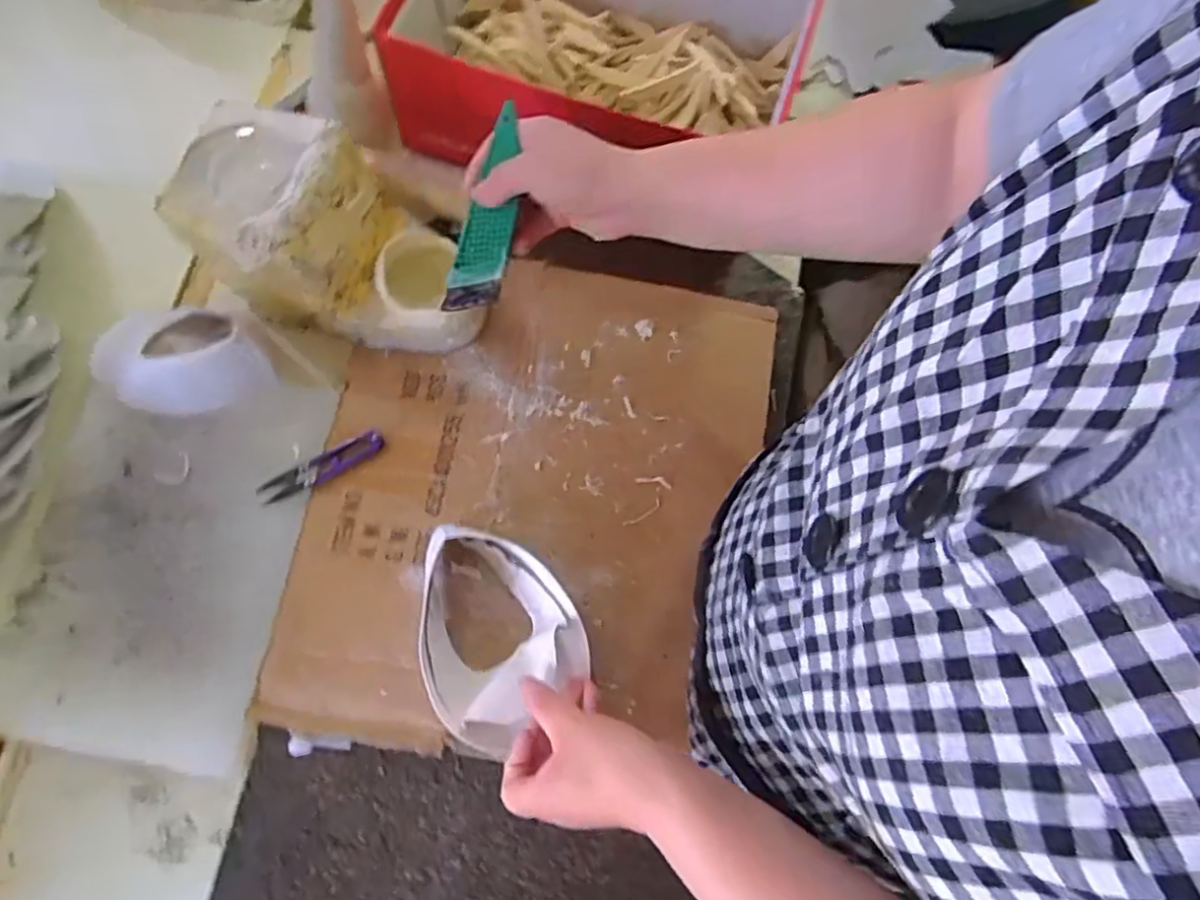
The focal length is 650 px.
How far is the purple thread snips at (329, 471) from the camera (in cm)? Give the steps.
Edge pixels: (260, 499), (384, 438)
Actual size across the view ≈ 10.7 cm
Size in the image = √((384 - 260)² + (499 - 438)²) = 138 px
Distance = focal length · actual size / size in the image = 650 · 10.7 / 138 = 50.4 cm
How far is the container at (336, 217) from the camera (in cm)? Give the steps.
Edge pixels: (219, 107), (461, 348)
Actual size across the view ≈ 25.5 cm
Size in the image = √((461 - 219)² + (348 - 107)²) = 342 px
Distance = focal length · actual size / size in the image = 650 · 25.5 / 342 = 48.5 cm
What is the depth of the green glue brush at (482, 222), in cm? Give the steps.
Edge pixels: (511, 102), (453, 311)
Actual size across the view ≈ 15.2 cm
Size in the image = √((511 - 453)² + (311 - 102)²) = 217 px
Distance = focal length · actual size / size in the image = 650 · 15.2 / 217 = 45.5 cm
